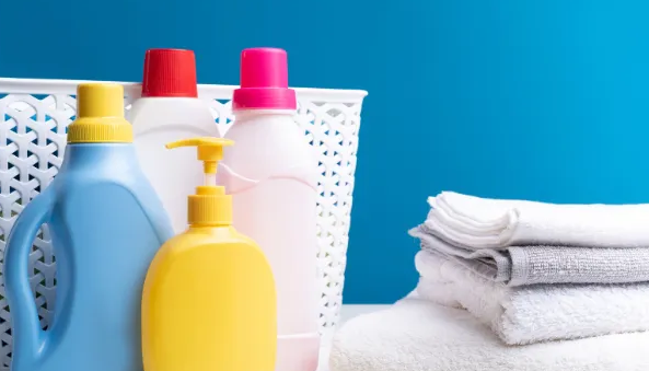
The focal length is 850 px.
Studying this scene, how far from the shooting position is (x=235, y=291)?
67 centimetres

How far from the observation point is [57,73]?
1.19m

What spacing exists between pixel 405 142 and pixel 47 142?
1.92ft

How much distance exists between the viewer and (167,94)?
2.52ft

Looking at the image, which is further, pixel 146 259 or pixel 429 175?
pixel 429 175

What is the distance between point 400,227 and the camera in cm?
128

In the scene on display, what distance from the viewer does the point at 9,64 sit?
118 cm

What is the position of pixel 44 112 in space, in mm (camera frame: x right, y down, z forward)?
(-257, -67, 783)

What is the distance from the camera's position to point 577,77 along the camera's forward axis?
50.6 inches

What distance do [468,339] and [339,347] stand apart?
0.11m

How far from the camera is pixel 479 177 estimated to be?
1282mm

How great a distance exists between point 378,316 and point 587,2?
709 millimetres

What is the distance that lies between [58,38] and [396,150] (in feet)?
1.67

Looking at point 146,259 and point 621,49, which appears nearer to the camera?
point 146,259

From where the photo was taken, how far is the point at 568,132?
4.23ft

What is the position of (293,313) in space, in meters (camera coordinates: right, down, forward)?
(-0.03, 0.12, 0.77)

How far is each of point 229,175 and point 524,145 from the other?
65 cm

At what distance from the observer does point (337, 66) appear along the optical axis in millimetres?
1251

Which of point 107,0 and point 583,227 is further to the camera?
point 107,0

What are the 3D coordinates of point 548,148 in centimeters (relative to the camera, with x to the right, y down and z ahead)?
(34, -6, 129)

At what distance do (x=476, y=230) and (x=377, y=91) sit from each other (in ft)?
1.76
